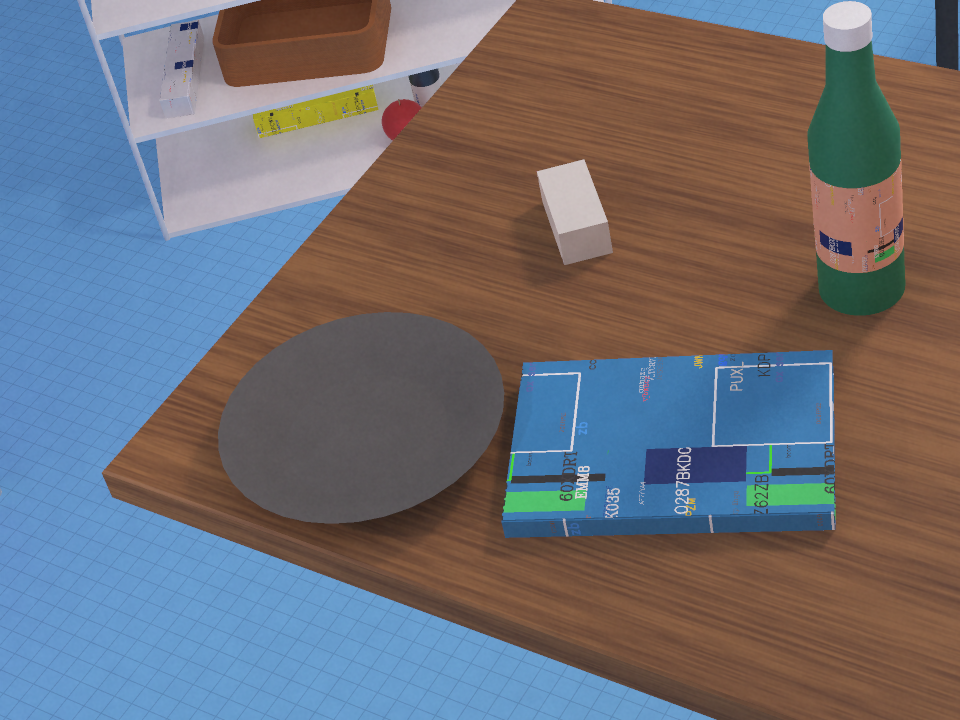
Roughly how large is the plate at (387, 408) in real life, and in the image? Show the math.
Real size ≈ 19.8 cm
Edge pixels: (223, 463), (499, 371)
Size in the image = √((499 - 223)² + (463 - 371)²) = 291 px
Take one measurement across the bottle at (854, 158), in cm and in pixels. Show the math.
Real size ≈ 5.9 cm
Edge pixels: (809, 161), (900, 155)
Size in the image = √((900 - 809)² + (161 - 155)²) = 91 px
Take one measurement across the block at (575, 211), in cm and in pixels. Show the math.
Real size ≈ 3.9 cm
Edge pixels: (549, 220), (600, 203)
Size in the image = √((600 - 549)² + (220 - 203)²) = 54 px
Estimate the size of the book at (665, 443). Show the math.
Real size ≈ 21.2 cm
Edge pixels: (511, 447), (834, 440)
Size in the image = √((834 - 511)² + (447 - 440)²) = 323 px
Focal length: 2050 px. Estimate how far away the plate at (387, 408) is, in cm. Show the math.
Depth = focal length × real size / size in the image = 2050 × 19.8 / 291 = 139.5 cm
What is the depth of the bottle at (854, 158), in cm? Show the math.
Depth = focal length × real size / size in the image = 2050 × 5.9 / 91 = 132.9 cm
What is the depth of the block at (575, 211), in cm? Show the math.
Depth = focal length × real size / size in the image = 2050 × 3.9 / 54 = 148.1 cm
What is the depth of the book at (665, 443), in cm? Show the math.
Depth = focal length × real size / size in the image = 2050 × 21.2 / 323 = 134.6 cm
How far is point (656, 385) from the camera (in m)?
1.381
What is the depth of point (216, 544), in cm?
256.4
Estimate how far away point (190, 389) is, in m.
1.481
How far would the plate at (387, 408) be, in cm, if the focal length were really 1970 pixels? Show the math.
Depth = focal length × real size / size in the image = 1970 × 19.8 / 291 = 134.0 cm
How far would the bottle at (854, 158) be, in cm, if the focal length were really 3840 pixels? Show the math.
Depth = focal length × real size / size in the image = 3840 × 5.9 / 91 = 249.0 cm
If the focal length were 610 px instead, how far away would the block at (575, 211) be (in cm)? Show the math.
Depth = focal length × real size / size in the image = 610 × 3.9 / 54 = 44.1 cm
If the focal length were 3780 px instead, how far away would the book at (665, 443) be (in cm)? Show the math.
Depth = focal length × real size / size in the image = 3780 × 21.2 / 323 = 248.1 cm
